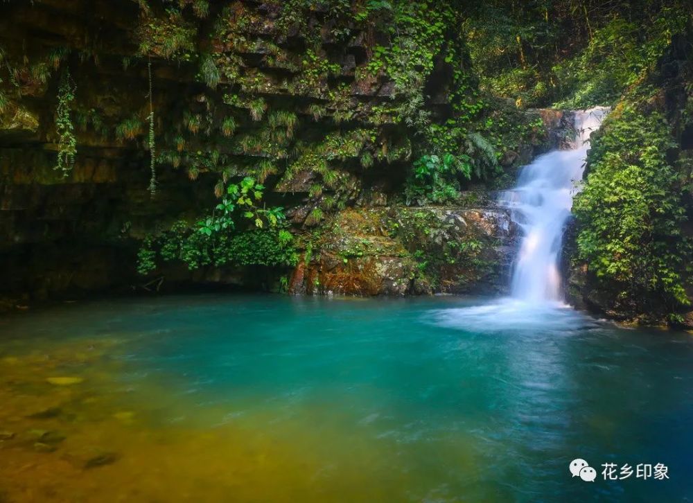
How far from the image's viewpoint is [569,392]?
547 centimetres

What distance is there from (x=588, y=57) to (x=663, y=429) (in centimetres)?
1347

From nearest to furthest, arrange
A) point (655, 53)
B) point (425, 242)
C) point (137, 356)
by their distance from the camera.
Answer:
point (137, 356) < point (655, 53) < point (425, 242)

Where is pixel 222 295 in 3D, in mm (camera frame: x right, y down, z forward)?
(-3093, 1094, 12203)

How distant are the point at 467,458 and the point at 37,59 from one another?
9.01 metres

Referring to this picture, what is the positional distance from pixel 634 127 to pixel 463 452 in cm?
766

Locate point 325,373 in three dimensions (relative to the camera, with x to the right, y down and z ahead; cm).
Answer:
(-27, 153, 618)

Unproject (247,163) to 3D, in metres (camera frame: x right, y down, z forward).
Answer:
(-2.26, -2.01, 11.23)

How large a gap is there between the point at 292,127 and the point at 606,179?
6.54m

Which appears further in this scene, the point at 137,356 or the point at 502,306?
the point at 502,306

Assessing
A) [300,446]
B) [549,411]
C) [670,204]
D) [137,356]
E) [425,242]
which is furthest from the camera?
[425,242]

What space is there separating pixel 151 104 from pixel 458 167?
7701mm

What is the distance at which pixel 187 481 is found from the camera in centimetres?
352

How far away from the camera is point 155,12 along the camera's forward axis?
30.1 feet

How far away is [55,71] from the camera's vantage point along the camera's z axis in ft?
28.4

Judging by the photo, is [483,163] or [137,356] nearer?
[137,356]

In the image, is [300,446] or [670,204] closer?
[300,446]

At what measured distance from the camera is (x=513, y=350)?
23.5 feet

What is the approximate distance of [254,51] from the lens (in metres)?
10.2

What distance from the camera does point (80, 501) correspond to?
10.6ft

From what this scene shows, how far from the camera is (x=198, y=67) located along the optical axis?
32.0 ft

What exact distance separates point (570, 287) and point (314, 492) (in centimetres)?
788

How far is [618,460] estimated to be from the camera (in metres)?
3.96
